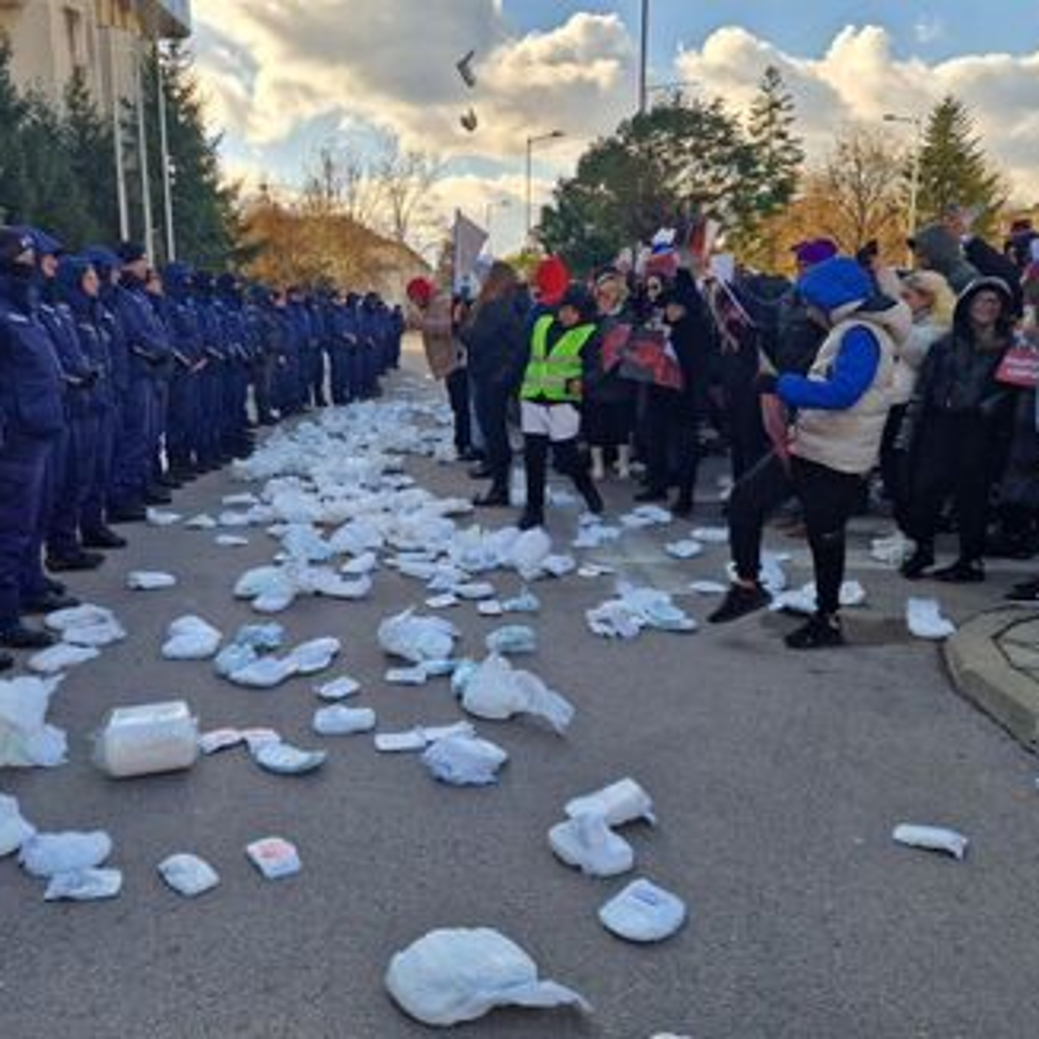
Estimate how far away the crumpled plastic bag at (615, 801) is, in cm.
371.3
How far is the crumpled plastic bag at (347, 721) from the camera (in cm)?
463.3
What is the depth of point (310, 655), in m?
5.480
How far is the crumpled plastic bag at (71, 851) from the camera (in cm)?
352.7
